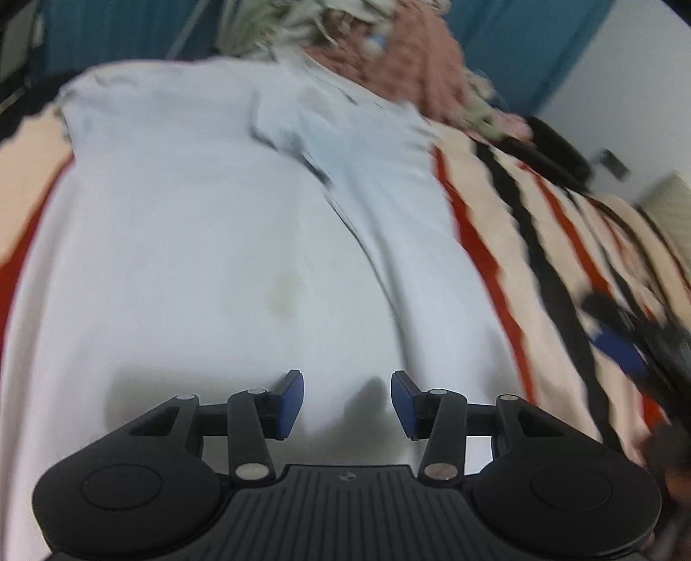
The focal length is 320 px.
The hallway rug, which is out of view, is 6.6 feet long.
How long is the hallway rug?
The hallway rug is 6.6 feet long.
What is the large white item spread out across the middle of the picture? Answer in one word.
Shirt
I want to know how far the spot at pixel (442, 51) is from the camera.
86.6 cm.
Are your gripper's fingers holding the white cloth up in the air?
No, the white cloth is lying flat below your gripper.
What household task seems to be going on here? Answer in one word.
Folding
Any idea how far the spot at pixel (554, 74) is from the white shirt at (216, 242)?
209.2 cm.
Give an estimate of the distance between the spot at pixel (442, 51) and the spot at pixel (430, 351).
116.7 cm.
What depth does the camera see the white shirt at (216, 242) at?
19.5 cm.
